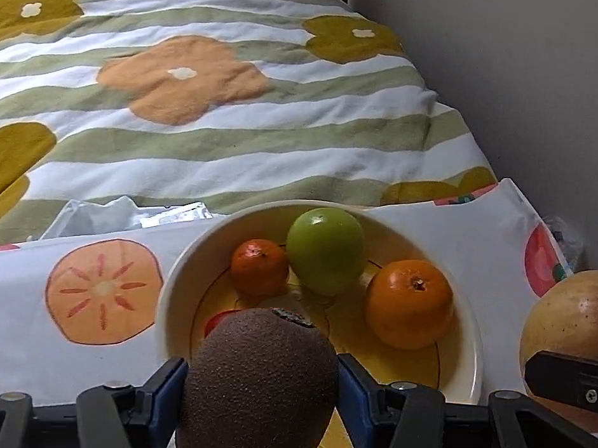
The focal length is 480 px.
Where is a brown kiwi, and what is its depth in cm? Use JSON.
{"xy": [260, 385], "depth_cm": 12.4}
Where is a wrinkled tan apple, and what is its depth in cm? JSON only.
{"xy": [592, 316], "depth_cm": 15.2}
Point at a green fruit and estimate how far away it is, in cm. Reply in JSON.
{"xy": [324, 239], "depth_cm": 29.0}
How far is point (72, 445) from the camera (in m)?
0.094
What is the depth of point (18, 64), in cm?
75.7
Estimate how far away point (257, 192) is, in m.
0.626
